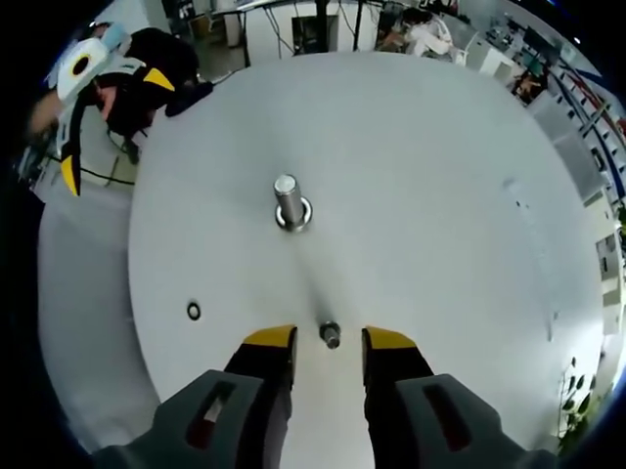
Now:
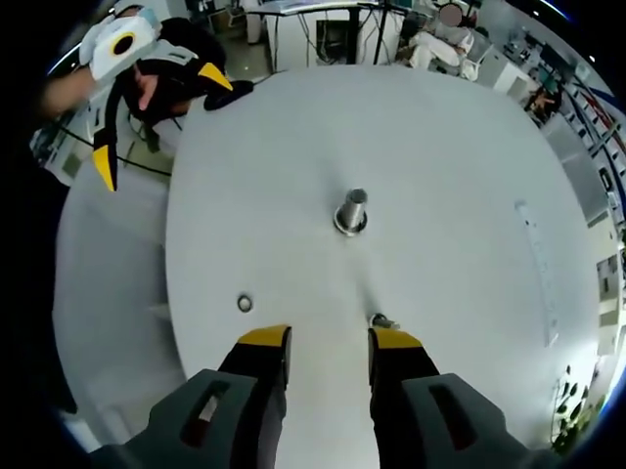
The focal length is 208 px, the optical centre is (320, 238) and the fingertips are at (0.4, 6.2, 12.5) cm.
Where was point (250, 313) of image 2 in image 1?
[199, 321]
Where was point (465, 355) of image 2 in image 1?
[457, 352]
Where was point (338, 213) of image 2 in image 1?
[281, 208]
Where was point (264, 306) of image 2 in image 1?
[213, 313]
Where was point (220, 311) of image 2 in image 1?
[174, 320]
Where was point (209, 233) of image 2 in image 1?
[163, 239]
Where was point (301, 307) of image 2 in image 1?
[250, 313]
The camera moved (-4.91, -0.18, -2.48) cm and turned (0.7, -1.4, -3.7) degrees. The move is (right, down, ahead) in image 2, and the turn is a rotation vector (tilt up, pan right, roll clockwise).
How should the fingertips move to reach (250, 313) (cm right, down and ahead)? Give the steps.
In image 1: (199, 321)
Lens distortion: too large to triangulate
Depth by eye ~ 20.0 cm
Right of the camera ~ -7.3 cm
Down from the camera ~ 7.8 cm
From the fingertips = (right, down, depth) - fingertips = (-7.3, 7.8, 20.0) - (0.4, 6.2, 12.5) = (-7.7, 1.6, 7.5) cm
If I closed now, would that point be between the fingertips? no
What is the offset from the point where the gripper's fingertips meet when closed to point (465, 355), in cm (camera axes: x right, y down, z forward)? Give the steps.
In image 1: (457, 352)
Lens distortion: too large to triangulate
Depth by eye ~ 17.7 cm
Right of the camera ~ 17.6 cm
Down from the camera ~ 14.2 cm
From the fingertips = (right, down, depth) - fingertips = (17.6, 14.2, 17.7) - (0.4, 6.2, 12.5) = (17.2, 8.0, 5.2) cm
If I closed now, would that point be between the fingertips? no
